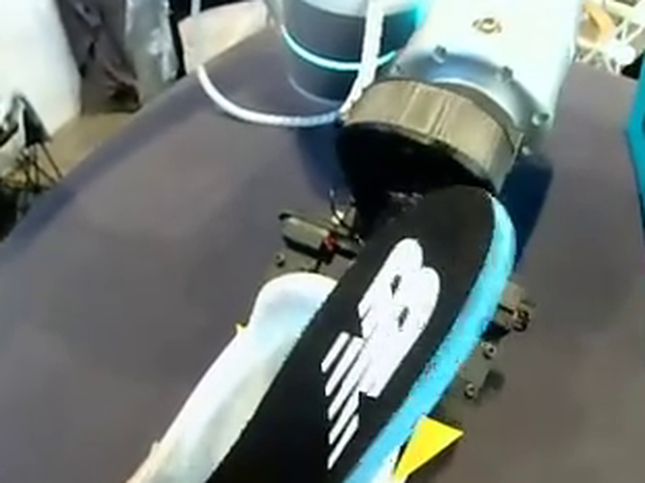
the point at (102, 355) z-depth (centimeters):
28.3
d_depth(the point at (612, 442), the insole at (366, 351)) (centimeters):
7.3
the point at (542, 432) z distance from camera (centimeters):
20.6
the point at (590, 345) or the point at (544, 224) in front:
point at (590, 345)
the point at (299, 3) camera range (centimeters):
27.5
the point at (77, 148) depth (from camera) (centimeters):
242.5
